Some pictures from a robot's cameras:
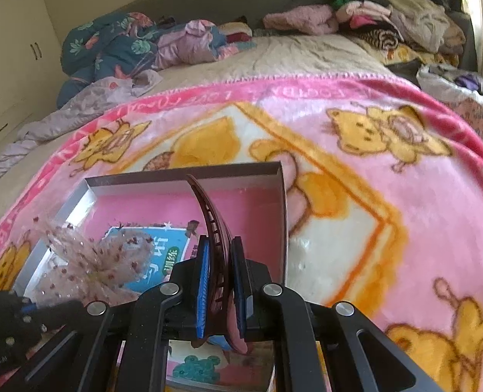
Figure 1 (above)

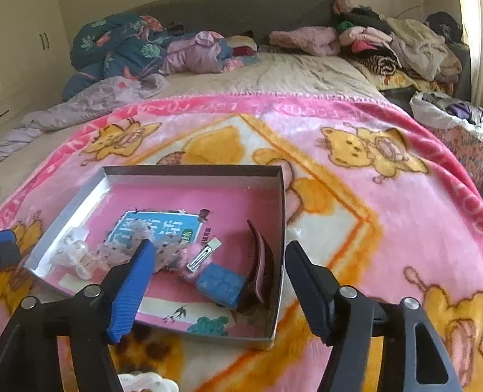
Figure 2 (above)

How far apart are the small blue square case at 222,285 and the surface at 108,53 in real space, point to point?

1.386 m

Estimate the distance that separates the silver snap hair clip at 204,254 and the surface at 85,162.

0.412 m

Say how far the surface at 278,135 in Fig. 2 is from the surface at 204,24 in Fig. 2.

1.715 m

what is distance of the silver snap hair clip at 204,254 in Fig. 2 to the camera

0.225 m

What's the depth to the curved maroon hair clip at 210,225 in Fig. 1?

0.119 m

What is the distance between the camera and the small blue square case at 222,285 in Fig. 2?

0.200 m

